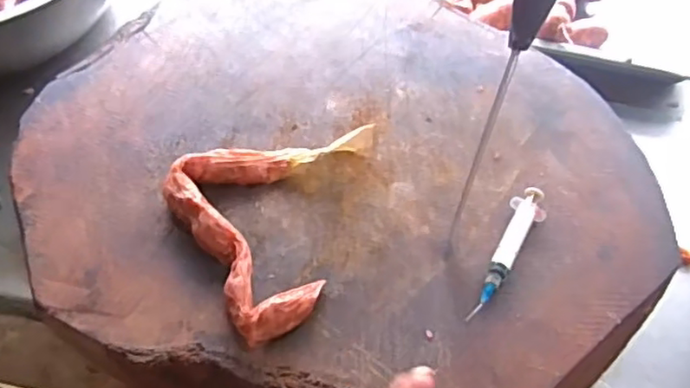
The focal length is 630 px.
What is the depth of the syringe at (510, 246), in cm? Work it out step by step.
Opposite edges: (540, 207), (465, 321)
Real size ~ 9.3 cm
Size in the image = sqrt((540 - 465)**2 + (321 - 207)**2) = 136 px
Depth = focal length * real size / size in the image = 630 * 9.3 / 136 = 43.1 cm
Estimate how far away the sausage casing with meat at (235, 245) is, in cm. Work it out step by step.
Opposite edges: (256, 150), (256, 346)
Real size ~ 13.4 cm
Size in the image = 346 - 150 = 196 px
Depth = focal length * real size / size in the image = 630 * 13.4 / 196 = 43.1 cm
